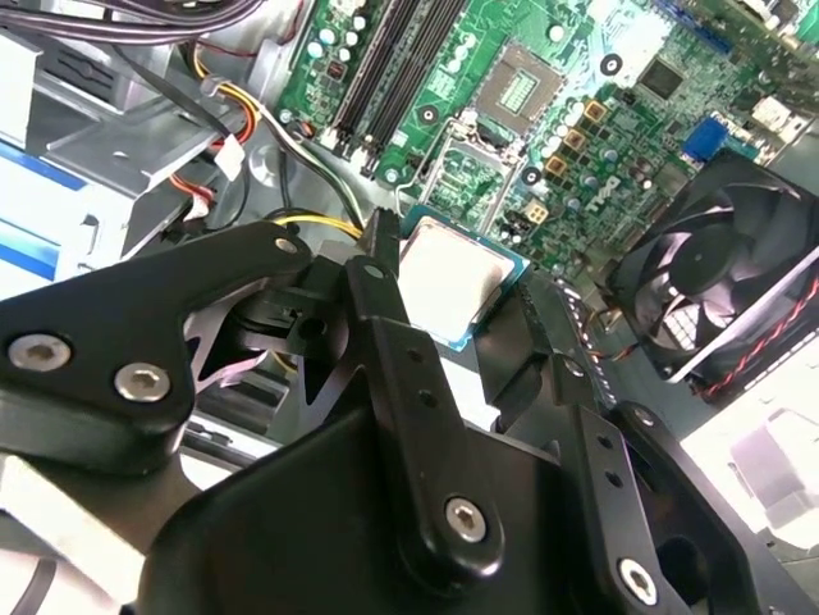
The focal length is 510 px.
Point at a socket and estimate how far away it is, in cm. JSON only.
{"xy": [518, 86], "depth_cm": 28.7}
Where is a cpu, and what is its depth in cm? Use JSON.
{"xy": [457, 279], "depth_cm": 14.7}
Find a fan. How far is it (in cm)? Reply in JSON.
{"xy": [715, 276], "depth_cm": 22.6}
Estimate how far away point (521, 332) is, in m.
0.134
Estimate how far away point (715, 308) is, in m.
0.227
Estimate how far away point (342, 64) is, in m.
0.278
